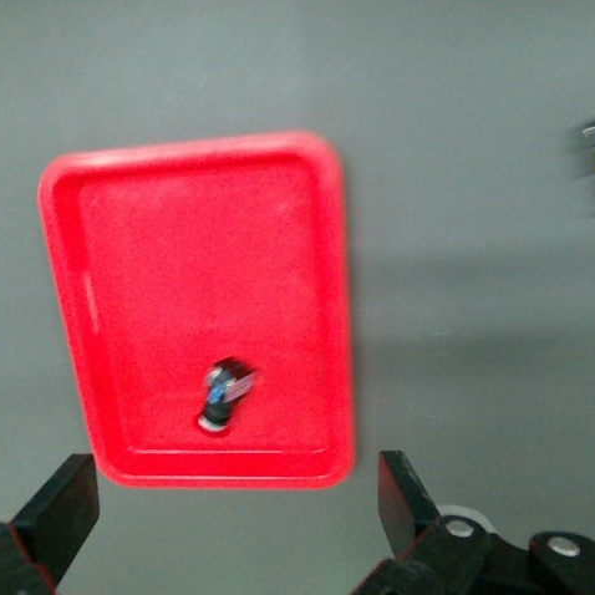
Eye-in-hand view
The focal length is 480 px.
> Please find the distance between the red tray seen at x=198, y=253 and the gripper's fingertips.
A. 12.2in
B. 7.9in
A
